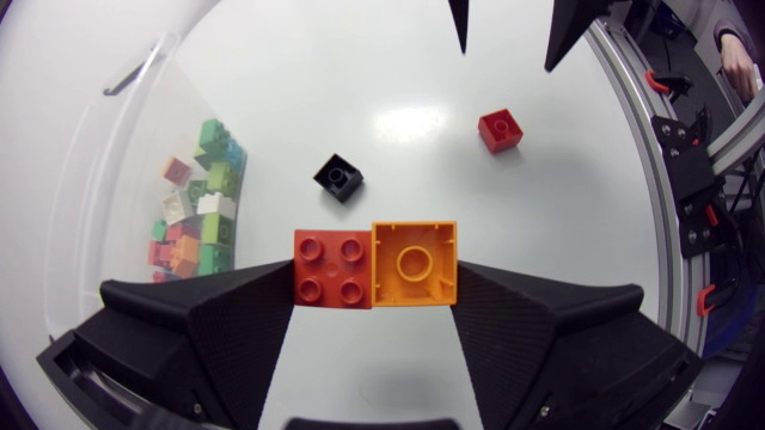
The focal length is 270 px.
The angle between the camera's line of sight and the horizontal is 72°.
